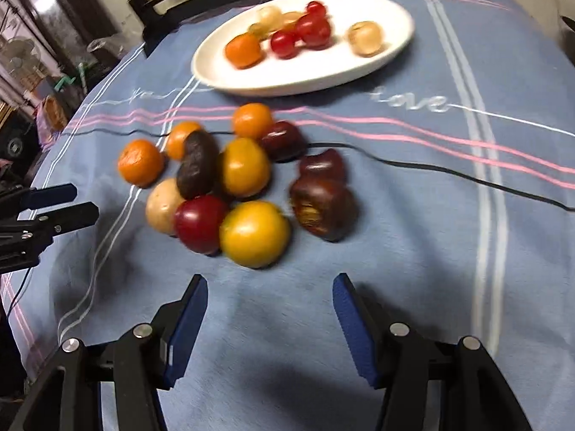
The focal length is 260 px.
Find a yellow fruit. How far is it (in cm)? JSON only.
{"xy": [254, 233], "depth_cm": 14.1}
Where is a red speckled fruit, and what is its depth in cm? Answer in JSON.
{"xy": [200, 216], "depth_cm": 16.0}
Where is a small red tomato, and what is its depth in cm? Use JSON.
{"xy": [283, 42], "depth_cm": 23.2}
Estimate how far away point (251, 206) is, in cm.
14.8
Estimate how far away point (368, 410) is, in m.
0.103
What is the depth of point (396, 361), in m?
0.062
